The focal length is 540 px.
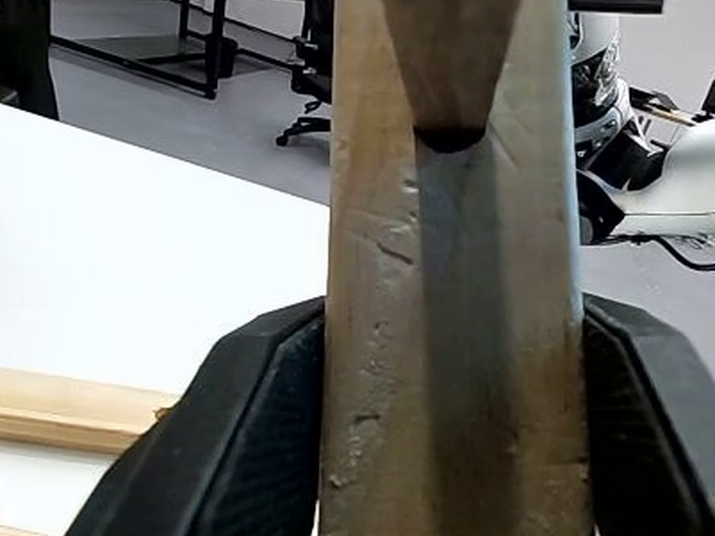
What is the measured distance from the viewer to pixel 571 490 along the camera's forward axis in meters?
0.075

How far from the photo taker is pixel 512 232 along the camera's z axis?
0.083 meters

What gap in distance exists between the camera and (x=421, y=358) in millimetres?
83

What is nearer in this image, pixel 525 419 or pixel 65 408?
pixel 525 419

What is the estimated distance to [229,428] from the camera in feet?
0.211

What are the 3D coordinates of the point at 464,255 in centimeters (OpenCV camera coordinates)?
(1.7, -0.2, 8.4)

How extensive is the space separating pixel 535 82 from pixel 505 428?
56 mm

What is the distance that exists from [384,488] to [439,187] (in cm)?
4.8

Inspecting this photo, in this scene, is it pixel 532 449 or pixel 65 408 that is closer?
pixel 532 449

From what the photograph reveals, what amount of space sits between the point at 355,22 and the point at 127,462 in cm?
7.5

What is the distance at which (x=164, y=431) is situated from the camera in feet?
0.214

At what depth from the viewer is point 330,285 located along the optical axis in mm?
88

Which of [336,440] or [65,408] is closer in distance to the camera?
[336,440]

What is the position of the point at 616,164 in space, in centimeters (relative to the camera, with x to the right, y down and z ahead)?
(17.5, -7.0, 34.6)

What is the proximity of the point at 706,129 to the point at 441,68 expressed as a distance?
332 millimetres

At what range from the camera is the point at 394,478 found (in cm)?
8.2

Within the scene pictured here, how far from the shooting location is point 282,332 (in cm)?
8.2

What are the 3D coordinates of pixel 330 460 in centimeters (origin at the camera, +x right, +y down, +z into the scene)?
(-0.4, 2.9, 8.3)

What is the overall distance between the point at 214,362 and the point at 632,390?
5.5 cm

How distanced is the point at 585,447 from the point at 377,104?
0.064m

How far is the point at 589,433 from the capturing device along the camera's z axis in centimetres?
7.6
